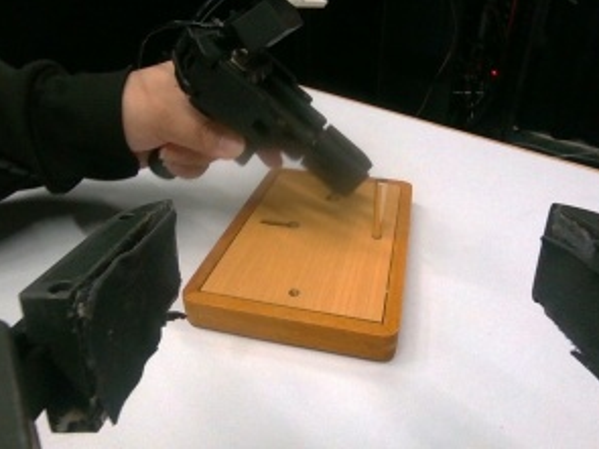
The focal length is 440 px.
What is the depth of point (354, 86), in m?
1.738
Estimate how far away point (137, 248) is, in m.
0.078
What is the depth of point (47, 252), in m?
0.314
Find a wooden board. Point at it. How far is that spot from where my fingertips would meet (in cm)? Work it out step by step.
Where the fingertips would meet: at (346, 230), depth ≈ 11.2 cm
Wooden board: at (299, 279), depth ≈ 25.8 cm
Forward = object depth − fingertip depth = 25.8 − 11.2 = 14.6 cm
Right of the fingertips ≈ -1.6 cm
Down from the fingertips ≈ 3.7 cm
Distance = √(forward² + right² + down²) = √(14.6² + (-1.6)² + 3.7²) = 15.1 cm
